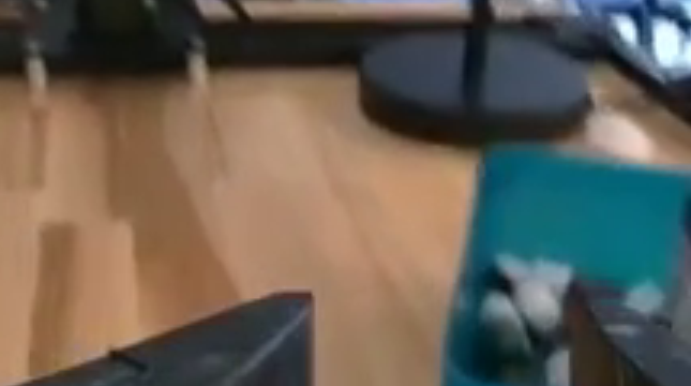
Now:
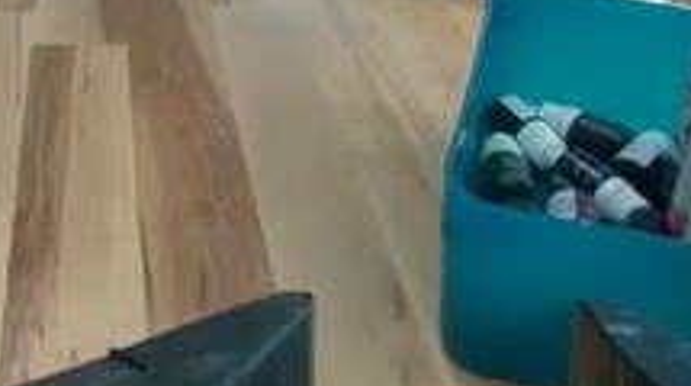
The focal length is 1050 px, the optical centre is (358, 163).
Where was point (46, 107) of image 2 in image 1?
[54, 288]
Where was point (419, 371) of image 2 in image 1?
out of view
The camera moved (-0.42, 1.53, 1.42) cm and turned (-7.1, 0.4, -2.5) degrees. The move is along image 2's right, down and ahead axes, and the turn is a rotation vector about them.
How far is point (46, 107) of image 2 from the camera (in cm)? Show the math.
Same point in image 1: (54, 288)
Lens distortion: small
Without the rotation = (54, 288) rotated by (7.1, -0.4, 2.5) degrees = (46, 144)
Parallax in y = 144 - 107 = 37 px
Pixels from centre = 144 - 163 = -19 px
Depth = (focal length · move down - pixels from centre · move ahead) / parallax = (1050 · 1.53 - (-19) · 1.42) / 37 = (1606.5 - (-26.98)) / 37 = 1633.48 / 37 = 44.1 cm
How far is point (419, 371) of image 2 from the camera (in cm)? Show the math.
Same point in image 1: out of view, so can't triangulate
Depth by eye ≈ 32.3 cm
